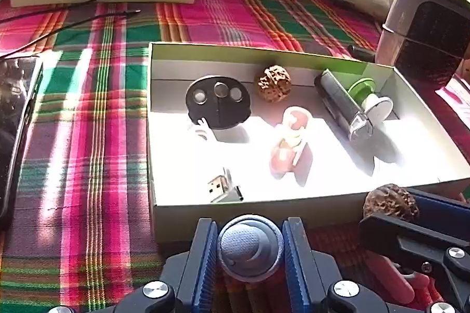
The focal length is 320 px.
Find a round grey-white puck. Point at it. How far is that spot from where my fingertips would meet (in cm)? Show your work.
Where the fingertips would meet: at (248, 229), depth ≈ 13.1 cm
Round grey-white puck: at (251, 246), depth ≈ 10.3 cm
Forward = object depth - fingertip depth = 10.3 - 13.1 = -2.8 cm
Right of the fingertips ≈ 0.1 cm
Down from the fingertips ≈ -0.1 cm
Total distance = √(forward² + right² + down²) = √((-2.8)² + 0.1² + (-0.1)²) = 2.8 cm
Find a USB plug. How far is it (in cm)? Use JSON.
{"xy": [220, 188], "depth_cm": 18.2}
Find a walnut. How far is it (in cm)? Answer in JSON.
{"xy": [391, 200], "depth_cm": 14.3}
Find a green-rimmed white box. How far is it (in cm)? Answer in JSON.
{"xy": [301, 206], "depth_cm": 16.3}
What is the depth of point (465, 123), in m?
0.35
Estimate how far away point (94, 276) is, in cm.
14.0
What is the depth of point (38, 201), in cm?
15.8
